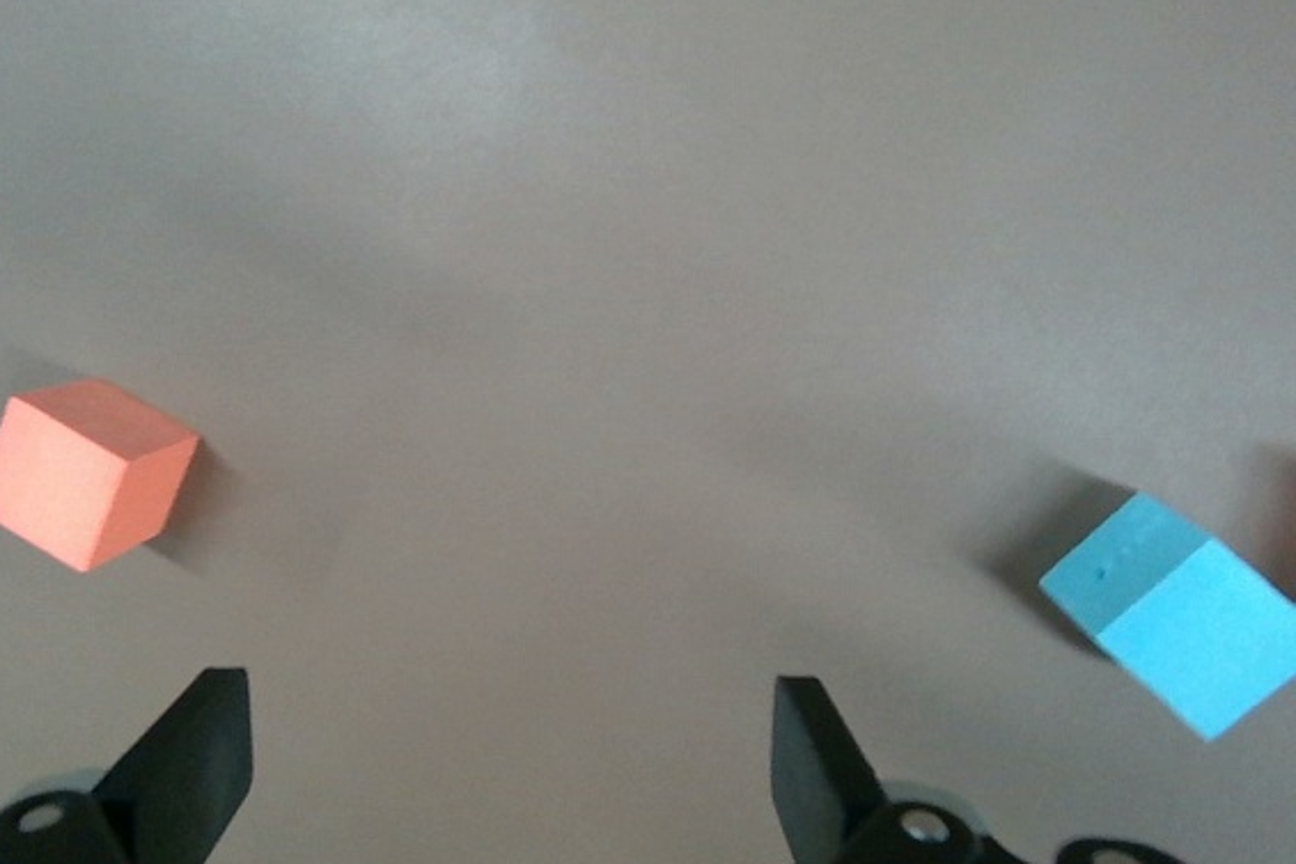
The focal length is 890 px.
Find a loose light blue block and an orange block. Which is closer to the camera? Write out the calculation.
Loose light blue block: at (1177, 613), depth ≈ 33.7 cm
Orange block: at (81, 475), depth ≈ 39.4 cm
Comparison: 33.7 < 39.4
Closer to the camera: loose light blue block
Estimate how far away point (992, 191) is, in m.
0.377
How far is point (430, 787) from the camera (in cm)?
46.0
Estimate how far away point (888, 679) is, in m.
0.416
